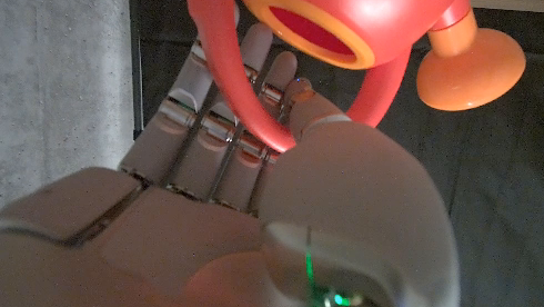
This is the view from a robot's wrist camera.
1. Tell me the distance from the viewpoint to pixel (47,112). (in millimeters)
390 millimeters.
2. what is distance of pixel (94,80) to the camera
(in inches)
19.2 inches.
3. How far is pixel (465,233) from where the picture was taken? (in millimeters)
627 millimeters.
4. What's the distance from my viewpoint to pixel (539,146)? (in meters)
0.583 meters.
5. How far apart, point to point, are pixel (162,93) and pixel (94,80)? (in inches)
5.4 inches.
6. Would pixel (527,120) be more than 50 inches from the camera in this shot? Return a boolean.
False
